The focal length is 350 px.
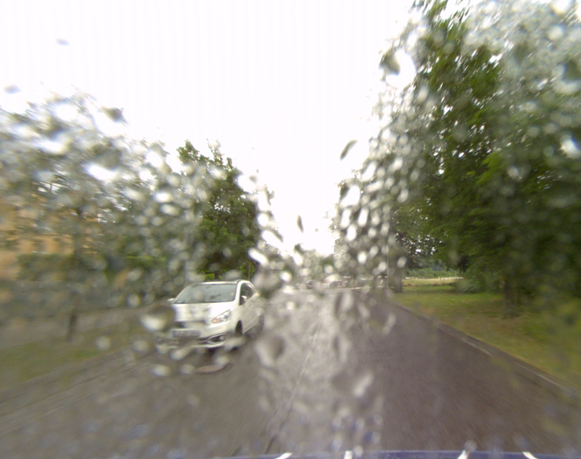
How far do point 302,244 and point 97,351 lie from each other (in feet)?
228

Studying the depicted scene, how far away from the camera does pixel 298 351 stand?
24.2ft

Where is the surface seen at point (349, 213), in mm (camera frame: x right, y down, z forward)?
(3838, -978, 21329)

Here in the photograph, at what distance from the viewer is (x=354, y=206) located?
22741 millimetres

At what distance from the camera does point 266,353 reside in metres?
7.35

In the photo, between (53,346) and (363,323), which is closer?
(53,346)

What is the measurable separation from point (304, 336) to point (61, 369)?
5.08 meters

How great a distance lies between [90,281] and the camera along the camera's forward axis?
17.2 m

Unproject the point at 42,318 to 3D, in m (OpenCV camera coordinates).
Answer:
(-8.33, 3.18, 13.36)

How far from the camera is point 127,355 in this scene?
7168mm

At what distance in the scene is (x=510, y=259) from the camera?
7.60m

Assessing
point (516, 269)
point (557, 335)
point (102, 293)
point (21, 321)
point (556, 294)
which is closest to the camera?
point (557, 335)

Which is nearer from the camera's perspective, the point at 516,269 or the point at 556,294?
the point at 516,269

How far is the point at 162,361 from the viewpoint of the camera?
7.46m

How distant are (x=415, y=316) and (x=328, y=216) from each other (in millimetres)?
15780

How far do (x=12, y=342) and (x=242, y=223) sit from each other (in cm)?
772

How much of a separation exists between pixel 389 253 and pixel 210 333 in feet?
54.1

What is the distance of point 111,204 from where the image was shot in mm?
7649

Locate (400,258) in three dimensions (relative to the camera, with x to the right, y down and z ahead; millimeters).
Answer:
(7475, 1859, 22128)

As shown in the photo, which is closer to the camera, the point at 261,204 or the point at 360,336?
the point at 360,336

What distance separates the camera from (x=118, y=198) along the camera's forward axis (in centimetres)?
728

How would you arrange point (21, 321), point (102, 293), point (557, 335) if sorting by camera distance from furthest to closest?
point (102, 293), point (21, 321), point (557, 335)

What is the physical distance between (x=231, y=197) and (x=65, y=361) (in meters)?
8.92
